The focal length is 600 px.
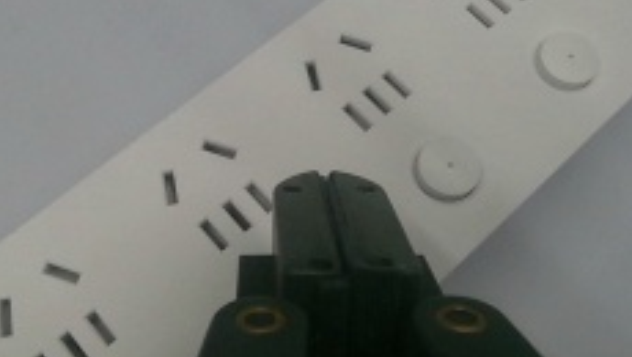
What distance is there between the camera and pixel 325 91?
0.448 ft

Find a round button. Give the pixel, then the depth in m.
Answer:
(449, 168), 0.132 m

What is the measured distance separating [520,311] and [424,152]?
0.06 m

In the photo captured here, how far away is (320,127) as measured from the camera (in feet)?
0.44

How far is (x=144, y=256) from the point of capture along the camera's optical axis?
119mm

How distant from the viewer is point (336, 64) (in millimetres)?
139

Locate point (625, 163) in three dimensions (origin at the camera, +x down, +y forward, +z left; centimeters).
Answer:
(-0.4, 17.5, -8.6)

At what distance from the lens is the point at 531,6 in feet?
0.49

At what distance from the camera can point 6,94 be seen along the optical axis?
6.35 inches

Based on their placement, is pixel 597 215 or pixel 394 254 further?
pixel 597 215

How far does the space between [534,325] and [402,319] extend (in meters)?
0.10

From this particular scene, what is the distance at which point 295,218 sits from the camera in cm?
8.9

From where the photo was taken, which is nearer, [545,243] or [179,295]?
[179,295]

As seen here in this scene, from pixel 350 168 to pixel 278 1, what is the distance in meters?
0.07

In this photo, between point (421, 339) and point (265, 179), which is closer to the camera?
point (421, 339)

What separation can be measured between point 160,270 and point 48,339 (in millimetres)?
25

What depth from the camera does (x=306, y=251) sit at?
0.08 meters

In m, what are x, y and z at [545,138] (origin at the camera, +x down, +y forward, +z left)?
(-0.009, 0.139, -0.051)
